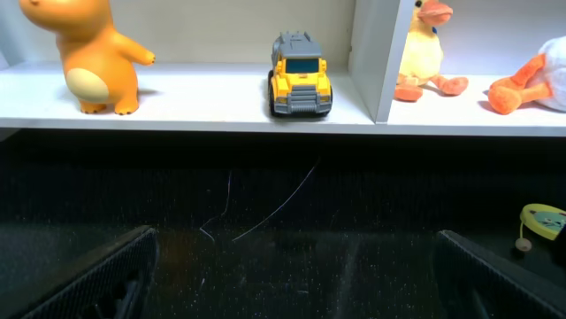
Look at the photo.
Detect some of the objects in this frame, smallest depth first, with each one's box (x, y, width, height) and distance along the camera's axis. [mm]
1. yellow toy truck: [268, 32, 65, 85]; 265 mm
2. orange dinosaur figurine: [19, 0, 137, 115]; 274 mm
3. yellow green rattle drum: [516, 204, 50, 48]; 299 mm
4. white orange plush toy: [488, 36, 78, 78]; 303 mm
5. yellow plush duck: [394, 0, 74, 102]; 332 mm

